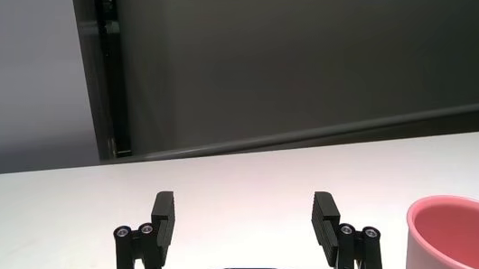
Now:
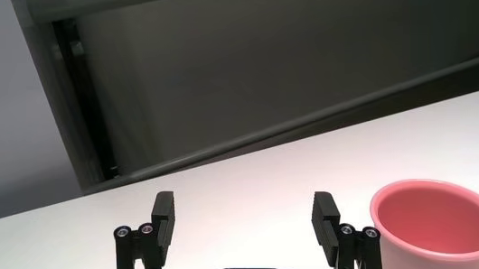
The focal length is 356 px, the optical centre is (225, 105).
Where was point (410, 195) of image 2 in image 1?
[446, 211]
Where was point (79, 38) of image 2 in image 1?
[116, 14]
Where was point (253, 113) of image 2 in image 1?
[274, 115]
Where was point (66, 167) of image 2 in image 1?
[90, 135]
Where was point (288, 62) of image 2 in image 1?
[317, 71]
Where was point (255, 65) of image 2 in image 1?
[283, 68]
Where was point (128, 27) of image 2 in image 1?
[166, 11]
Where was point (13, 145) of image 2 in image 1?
[43, 105]
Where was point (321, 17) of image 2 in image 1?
[357, 31]
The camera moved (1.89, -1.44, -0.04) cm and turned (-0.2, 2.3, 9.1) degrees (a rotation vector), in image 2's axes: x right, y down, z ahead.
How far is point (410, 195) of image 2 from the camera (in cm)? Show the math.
In image 1: (446, 211)
Lens distortion: small
Without the rotation = (446, 211) rotated by (0.2, -2.3, -9.1) degrees = (440, 173)
Parallax in x = 440 - 410 = 30 px
Pixels from centre = 440 - 225 = 215 px
Depth = (focal length * move right - pixels from centre * move ahead) / parallax = (356 * 1.89 - 215 * (-0.04)) / 30 = (672.84 - (-8.6)) / 30 = 681.44 / 30 = 22.7 cm
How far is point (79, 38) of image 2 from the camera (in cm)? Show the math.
In image 1: (116, 14)
Lens distortion: small
Without the rotation = (116, 14) rotated by (0.2, -2.3, -9.1) degrees = (87, 31)
Parallax in x = 87 - 79 = 8 px, too small to triangulate
Depth ≈ 79.5 cm
